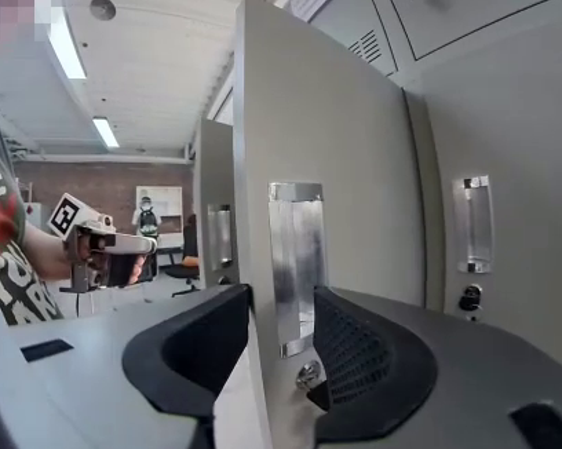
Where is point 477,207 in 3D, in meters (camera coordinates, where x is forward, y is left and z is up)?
(0.181, -0.218, 0.009)

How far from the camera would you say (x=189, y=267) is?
2.756m

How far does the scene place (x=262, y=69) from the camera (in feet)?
0.326

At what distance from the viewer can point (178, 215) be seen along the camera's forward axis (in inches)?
169.66

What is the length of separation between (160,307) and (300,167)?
0.319 ft

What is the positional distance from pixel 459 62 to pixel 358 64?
0.163 m

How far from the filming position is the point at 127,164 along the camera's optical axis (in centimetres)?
368.0

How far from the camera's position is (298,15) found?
1.266 ft

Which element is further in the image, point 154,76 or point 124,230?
point 124,230

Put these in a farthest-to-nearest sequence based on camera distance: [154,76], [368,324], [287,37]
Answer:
[154,76], [287,37], [368,324]

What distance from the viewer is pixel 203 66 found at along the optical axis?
185.9 cm

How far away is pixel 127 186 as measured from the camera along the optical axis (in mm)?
3742

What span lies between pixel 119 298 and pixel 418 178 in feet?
12.562

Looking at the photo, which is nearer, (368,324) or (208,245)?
(368,324)

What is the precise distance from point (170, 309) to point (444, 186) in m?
0.285

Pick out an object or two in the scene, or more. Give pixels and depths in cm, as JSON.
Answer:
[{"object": "door", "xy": [323, 148], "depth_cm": 12.1}]

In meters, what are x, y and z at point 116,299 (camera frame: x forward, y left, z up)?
(2.714, 2.467, -1.238)

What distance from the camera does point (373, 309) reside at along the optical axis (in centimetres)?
8.0
